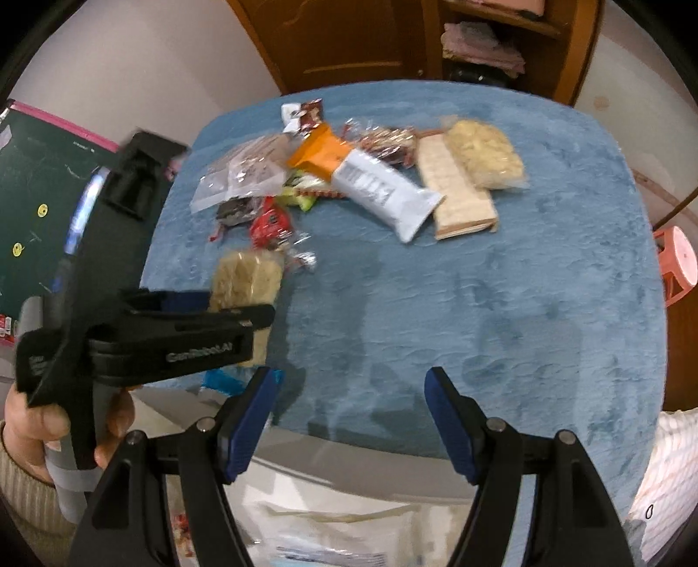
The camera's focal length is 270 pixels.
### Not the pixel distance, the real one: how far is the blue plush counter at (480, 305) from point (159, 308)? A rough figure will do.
The vector from the blue plush counter at (480, 305) to point (159, 308) has a length of 25 cm.

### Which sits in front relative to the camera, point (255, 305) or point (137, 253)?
Depth-wise, of point (255, 305) and point (137, 253), the nearer is point (255, 305).

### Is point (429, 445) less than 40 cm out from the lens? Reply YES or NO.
YES

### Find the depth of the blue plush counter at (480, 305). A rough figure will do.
Judging by eye, the blue plush counter at (480, 305) is 19 cm from the camera.

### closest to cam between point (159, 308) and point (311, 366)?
Out of point (159, 308) and point (311, 366), closest to the camera is point (159, 308).

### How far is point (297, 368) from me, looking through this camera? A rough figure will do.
The camera sees point (297, 368) at a depth of 22 cm.

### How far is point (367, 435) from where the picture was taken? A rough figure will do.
The distance between the lens and point (367, 435) is 19 cm.

